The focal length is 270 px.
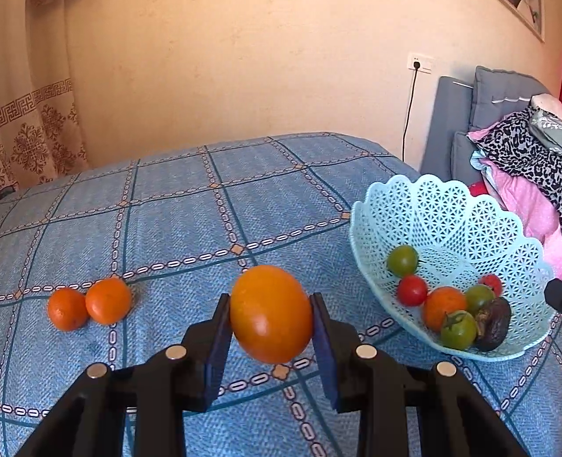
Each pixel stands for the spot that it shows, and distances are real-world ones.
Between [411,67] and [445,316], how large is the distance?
1.350m

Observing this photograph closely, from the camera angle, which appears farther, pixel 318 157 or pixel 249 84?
pixel 249 84

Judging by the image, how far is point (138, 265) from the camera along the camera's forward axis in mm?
232

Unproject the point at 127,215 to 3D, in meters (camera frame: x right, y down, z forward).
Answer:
(-0.184, -0.016, 0.288)

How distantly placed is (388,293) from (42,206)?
47.0 cm

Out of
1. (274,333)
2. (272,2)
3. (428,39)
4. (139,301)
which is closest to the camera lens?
(274,333)

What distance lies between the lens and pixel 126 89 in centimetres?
77.4

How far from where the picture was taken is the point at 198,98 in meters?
0.898

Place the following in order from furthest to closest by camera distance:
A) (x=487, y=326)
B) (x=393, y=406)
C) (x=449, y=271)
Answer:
1. (x=449, y=271)
2. (x=487, y=326)
3. (x=393, y=406)

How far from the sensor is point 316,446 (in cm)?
12.7

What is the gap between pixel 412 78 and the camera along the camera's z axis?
108.8cm

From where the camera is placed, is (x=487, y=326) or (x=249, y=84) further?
(x=249, y=84)

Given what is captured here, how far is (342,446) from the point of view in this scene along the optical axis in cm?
12.5

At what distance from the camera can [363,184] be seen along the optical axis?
0.347 meters

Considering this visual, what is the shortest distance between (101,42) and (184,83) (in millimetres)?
376

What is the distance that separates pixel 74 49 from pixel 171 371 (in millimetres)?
1115

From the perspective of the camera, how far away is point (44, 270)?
20.4 cm

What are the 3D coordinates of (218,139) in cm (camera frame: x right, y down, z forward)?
(-24.6, -35.8, 102.0)

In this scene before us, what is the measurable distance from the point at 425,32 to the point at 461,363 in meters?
1.466

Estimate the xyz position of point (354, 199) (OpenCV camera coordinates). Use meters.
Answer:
(0.089, -0.036, 0.318)

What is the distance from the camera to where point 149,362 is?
0.071 m

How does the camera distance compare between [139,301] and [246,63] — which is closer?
[139,301]

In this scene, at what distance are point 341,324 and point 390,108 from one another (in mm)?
1345
